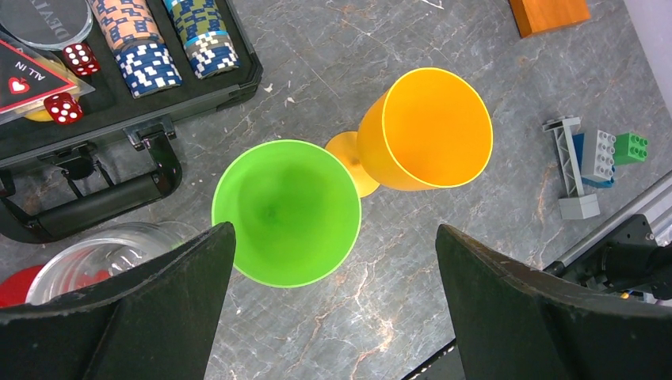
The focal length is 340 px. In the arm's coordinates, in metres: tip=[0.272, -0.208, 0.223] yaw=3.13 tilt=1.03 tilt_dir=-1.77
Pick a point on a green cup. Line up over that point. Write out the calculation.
Green cup: pixel (283, 252)
Going straight down, the gripper lands at: (277, 234)
Offset right in the picture ~ -0.009 m
Offset up in the picture ~ -0.013 m
Picture right, in the arm's axes = (cos(yaw), sin(yaw)) = (cos(3.13), sin(3.13)) = (-1.000, 0.012)
Picture up, in the arm's axes = (-sin(yaw), cos(yaw)) = (-0.012, -1.000)
Move = offset right * picture right + offset up * picture up = -0.009 * (-1.000, 0.012) + (-0.013) * (-0.012, -1.000) = (0.009, 0.013) m
Goal = tip + move = (0.272, -0.208) + (0.009, 0.013) = (0.281, -0.195) m
Length of the move = sqrt(0.009**2 + 0.013**2) = 0.016 m
Lined up before moving (within 0.02 m)? 0.016 < 0.02, so yes
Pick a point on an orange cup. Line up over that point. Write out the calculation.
Orange cup: pixel (423, 138)
Going straight down, the gripper lands at: (277, 234)
Offset right in the picture ~ 0.110 m
Offset up in the picture ~ 0.080 m
Picture right, in the arm's axes = (cos(yaw), sin(yaw)) = (cos(3.13), sin(3.13)) = (-1.000, 0.012)
Picture up, in the arm's axes = (-sin(yaw), cos(yaw)) = (-0.012, -1.000)
Move = offset right * picture right + offset up * picture up = 0.110 * (-1.000, 0.012) + 0.080 * (-0.012, -1.000) = (-0.111, -0.079) m
Goal = tip + move = (0.272, -0.208) + (-0.111, -0.079) = (0.161, -0.287) m
Length of the move = sqrt((-0.111)**2 + (-0.079)**2) = 0.136 m
Lined up before moving (within 0.02 m)? 0.136 >= 0.02, so no
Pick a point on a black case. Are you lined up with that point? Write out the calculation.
Black case: pixel (122, 116)
Going straight down, the gripper lands at: (277, 234)
Offset right in the picture ~ -0.129 m
Offset up in the picture ~ 0.093 m
Picture right, in the arm's axes = (cos(yaw), sin(yaw)) = (cos(3.13), sin(3.13)) = (-1.000, 0.012)
Picture up, in the arm's axes = (-sin(yaw), cos(yaw)) = (-0.012, -1.000)
Move = offset right * picture right + offset up * picture up = -0.129 * (-1.000, 0.012) + 0.093 * (-0.012, -1.000) = (0.128, -0.095) m
Goal = tip + move = (0.272, -0.208) + (0.128, -0.095) = (0.400, -0.303) m
Length of the move = sqrt(0.128**2 + (-0.095)**2) = 0.159 m
Lined up (within 0.02 m)? 0.159 >= 0.02, so no
